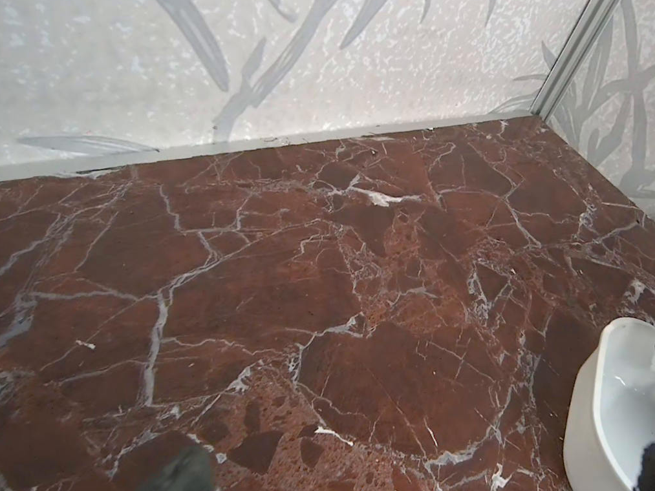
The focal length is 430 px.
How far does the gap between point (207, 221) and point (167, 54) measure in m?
0.148

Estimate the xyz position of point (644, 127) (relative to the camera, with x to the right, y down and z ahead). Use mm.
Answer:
(535, -187, 633)

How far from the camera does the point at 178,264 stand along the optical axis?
377 millimetres

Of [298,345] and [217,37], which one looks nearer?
[298,345]

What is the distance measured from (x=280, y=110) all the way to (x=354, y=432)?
347 millimetres

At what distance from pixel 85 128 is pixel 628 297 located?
1.938 feet

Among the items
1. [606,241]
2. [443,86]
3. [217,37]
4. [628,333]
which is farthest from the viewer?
[443,86]

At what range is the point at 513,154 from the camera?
614mm

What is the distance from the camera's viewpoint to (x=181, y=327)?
0.345 metres

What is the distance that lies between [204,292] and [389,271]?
159mm

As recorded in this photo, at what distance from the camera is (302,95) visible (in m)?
0.519

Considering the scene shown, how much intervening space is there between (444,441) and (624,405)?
190 mm

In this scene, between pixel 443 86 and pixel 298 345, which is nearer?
pixel 298 345

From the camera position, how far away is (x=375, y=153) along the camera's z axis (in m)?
0.532

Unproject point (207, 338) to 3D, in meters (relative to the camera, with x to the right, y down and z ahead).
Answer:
(-0.080, 0.061, 0.342)

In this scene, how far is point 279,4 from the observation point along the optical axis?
436mm

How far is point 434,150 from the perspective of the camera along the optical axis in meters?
0.567

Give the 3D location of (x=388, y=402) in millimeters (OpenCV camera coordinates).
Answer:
(48, 110, 332)

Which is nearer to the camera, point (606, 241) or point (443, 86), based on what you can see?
point (606, 241)

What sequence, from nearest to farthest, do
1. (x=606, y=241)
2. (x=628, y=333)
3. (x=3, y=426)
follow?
(x=3, y=426), (x=628, y=333), (x=606, y=241)

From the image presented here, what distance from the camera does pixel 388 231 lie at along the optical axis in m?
0.449

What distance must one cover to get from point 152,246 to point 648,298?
0.537 m

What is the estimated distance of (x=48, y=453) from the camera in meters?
0.284
